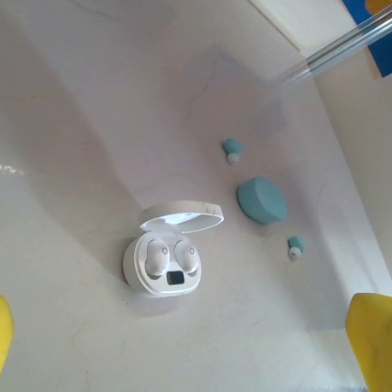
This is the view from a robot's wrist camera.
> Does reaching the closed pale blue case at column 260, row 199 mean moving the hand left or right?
Looks like right.
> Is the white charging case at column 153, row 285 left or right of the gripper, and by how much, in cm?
Maybe 1.4 centimetres left.
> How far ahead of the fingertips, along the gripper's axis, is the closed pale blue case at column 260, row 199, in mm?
About 216 millimetres.
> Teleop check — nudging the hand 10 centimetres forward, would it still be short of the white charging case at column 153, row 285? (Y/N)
N
